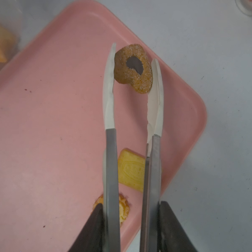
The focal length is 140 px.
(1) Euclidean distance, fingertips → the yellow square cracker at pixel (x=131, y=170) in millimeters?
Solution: 66mm
